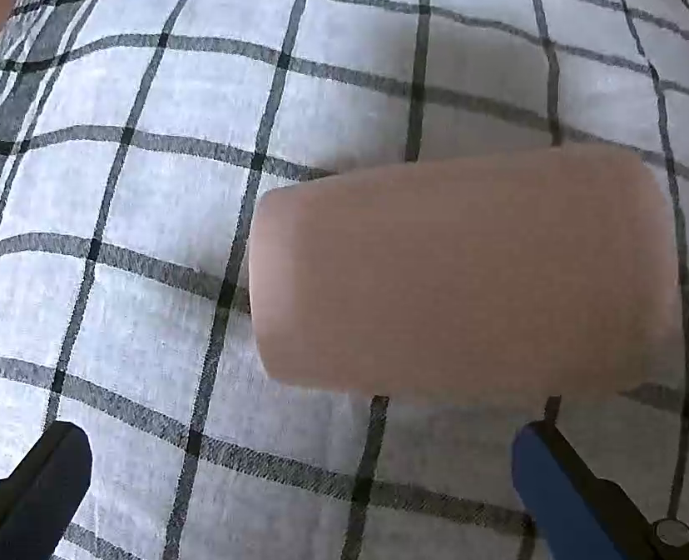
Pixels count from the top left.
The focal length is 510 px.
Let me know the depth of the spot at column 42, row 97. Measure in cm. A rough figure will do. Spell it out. twenty-one centimetres
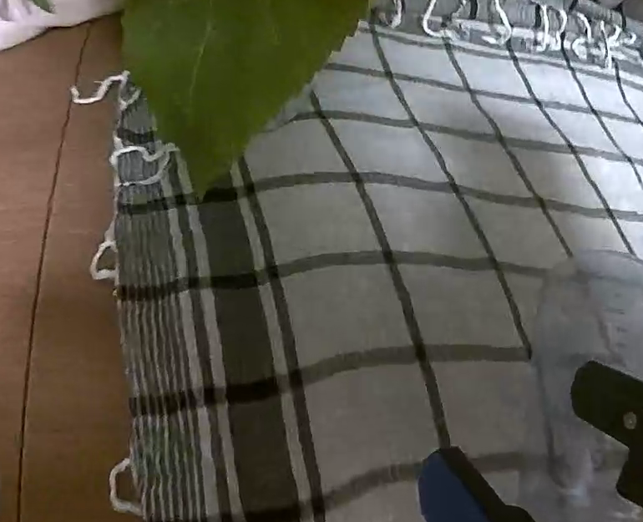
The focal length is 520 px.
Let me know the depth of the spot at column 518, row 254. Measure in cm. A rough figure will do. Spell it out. twenty-seven centimetres
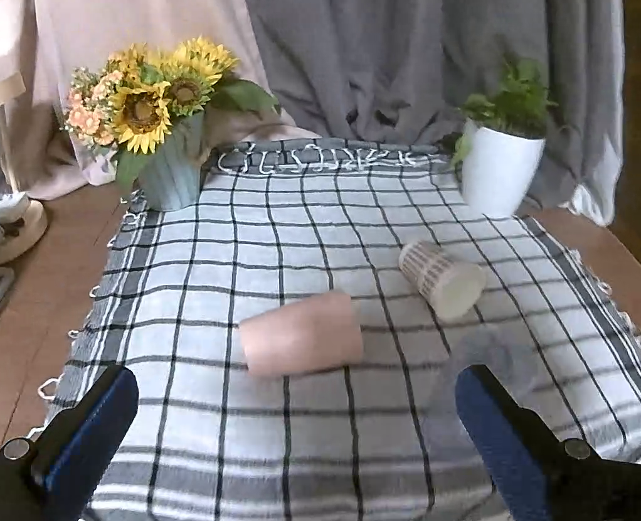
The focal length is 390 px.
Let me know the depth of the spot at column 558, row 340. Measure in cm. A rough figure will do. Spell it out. forty centimetres
